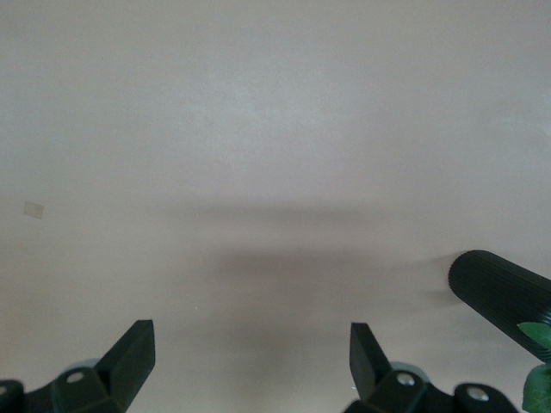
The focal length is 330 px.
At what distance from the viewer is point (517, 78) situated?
528 millimetres

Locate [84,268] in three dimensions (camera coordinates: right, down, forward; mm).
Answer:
(-320, 100, 549)

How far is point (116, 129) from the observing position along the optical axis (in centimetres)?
51.6

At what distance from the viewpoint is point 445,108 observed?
531 mm

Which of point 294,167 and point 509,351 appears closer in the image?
point 294,167

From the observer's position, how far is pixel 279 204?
0.545 m

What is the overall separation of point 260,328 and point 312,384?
5.76 inches

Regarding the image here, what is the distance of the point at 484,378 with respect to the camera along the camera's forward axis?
617mm

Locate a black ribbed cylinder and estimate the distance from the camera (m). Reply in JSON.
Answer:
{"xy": [499, 293], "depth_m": 0.461}

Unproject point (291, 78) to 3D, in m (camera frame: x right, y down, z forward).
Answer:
(0.021, -0.200, 0.514)

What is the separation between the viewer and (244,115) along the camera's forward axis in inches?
20.47

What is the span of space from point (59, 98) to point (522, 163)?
75.0cm

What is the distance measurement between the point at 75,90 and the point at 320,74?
377 millimetres

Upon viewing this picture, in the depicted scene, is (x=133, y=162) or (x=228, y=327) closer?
(x=133, y=162)

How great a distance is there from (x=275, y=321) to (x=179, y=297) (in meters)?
0.170

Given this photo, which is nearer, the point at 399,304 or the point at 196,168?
the point at 196,168

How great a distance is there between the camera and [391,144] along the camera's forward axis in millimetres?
537

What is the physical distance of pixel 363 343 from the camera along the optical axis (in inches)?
5.08
